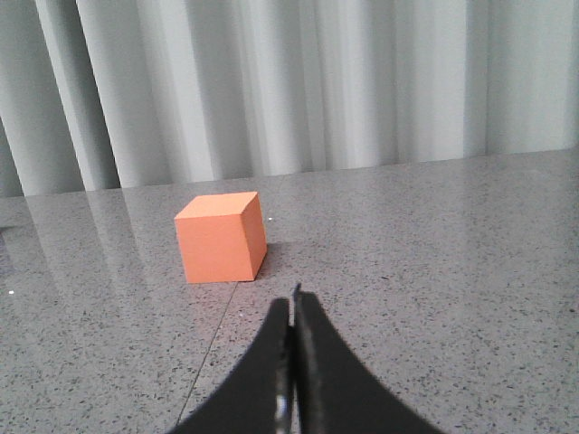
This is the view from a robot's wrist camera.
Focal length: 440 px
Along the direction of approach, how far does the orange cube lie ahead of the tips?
0.243 metres
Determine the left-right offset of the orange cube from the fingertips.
0.060 metres left
